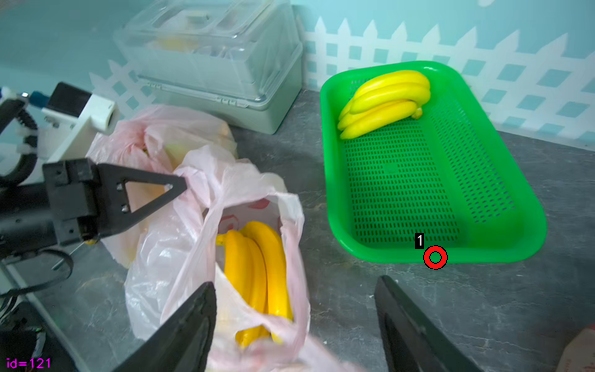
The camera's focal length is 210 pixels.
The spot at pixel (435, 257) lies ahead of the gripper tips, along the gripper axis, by 13 centimeters.
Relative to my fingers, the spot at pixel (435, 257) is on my right.
